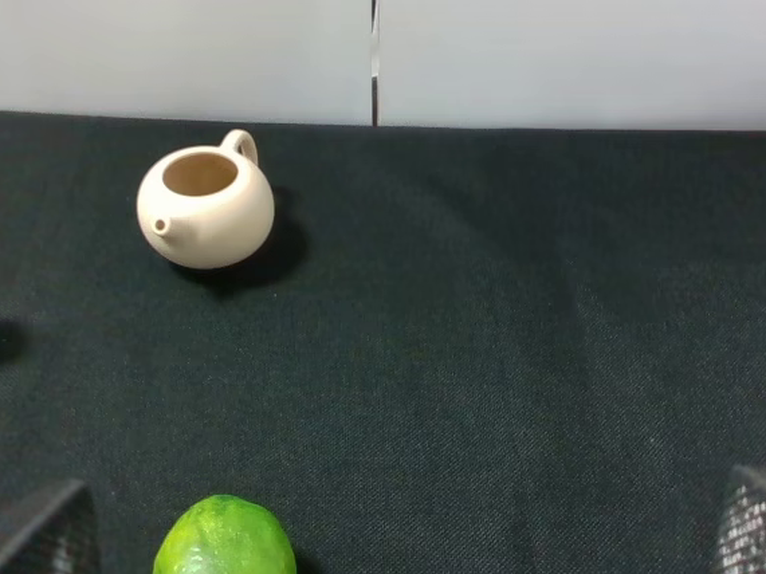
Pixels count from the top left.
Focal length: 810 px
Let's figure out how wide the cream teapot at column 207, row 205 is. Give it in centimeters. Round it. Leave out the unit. 9
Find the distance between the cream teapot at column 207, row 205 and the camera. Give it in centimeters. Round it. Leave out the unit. 50
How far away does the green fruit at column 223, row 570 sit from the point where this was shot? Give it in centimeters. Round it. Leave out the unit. 34
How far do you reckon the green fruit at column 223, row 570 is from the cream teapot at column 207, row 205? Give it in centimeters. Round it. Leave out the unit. 24
